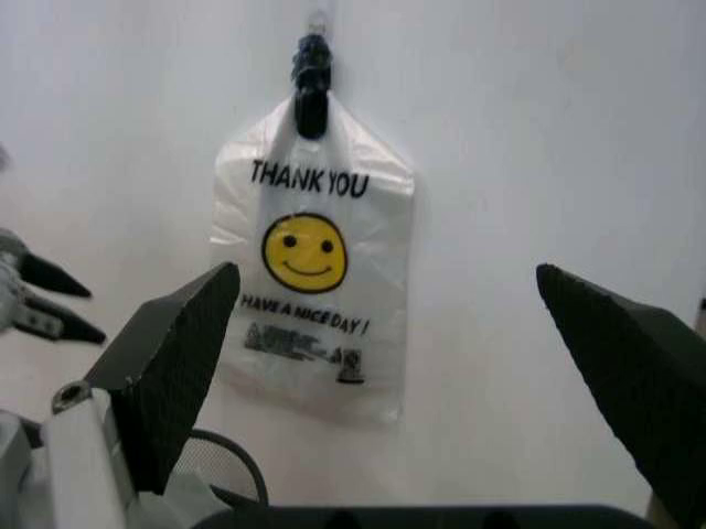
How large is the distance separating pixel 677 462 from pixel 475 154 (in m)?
0.431

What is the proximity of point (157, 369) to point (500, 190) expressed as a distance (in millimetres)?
470

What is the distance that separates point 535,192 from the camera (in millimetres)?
461

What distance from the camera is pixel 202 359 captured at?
9.6 cm

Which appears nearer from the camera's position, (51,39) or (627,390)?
(627,390)

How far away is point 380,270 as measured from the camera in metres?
0.505

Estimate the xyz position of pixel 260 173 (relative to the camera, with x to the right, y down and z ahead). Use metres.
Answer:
(-0.128, -0.101, 0.507)

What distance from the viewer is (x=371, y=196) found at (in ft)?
1.594

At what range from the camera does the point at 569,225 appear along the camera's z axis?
1.503 feet

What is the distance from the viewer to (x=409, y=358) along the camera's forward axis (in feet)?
1.742

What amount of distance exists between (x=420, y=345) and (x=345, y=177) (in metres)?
0.211

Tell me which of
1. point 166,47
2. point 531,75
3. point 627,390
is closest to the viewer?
point 627,390

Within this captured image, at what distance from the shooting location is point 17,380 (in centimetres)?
73.5

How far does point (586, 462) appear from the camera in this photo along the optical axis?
19.62 inches

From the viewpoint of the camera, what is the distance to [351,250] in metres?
0.506

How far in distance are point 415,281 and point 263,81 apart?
310 mm

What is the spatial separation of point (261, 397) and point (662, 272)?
1.896ft

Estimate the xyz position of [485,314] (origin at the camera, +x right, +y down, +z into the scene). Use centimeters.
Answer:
(18.8, 4.8, 49.8)

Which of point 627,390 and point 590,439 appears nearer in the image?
point 627,390

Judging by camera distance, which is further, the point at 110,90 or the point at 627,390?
the point at 110,90

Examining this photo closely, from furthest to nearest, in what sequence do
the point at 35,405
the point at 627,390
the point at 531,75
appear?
the point at 35,405 > the point at 531,75 > the point at 627,390

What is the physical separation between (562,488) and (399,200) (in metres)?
0.390

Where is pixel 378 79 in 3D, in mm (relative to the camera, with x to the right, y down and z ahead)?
(38, -191, 483)
